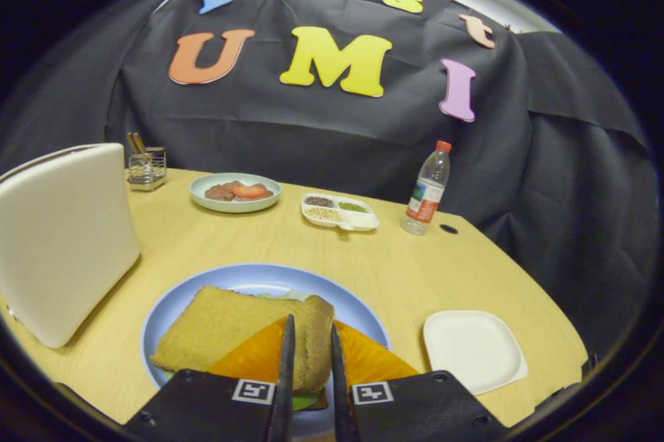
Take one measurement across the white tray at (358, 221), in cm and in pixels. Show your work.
Real size ≈ 16.9 cm
Edge pixels: (300, 206), (378, 219)
Apparent size = sqrt((378 - 300)^2 + (219 - 206)^2) = 79 px
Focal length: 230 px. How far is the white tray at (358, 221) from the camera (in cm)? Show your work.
Depth = focal length * real size / apparent size = 230 * 16.9 / 79 = 49.2 cm
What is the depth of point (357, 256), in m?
0.359
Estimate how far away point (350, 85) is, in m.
0.630
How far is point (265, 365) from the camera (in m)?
0.082
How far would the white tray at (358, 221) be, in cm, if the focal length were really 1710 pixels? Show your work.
Depth = focal length * real size / apparent size = 1710 * 16.9 / 79 = 365.8 cm
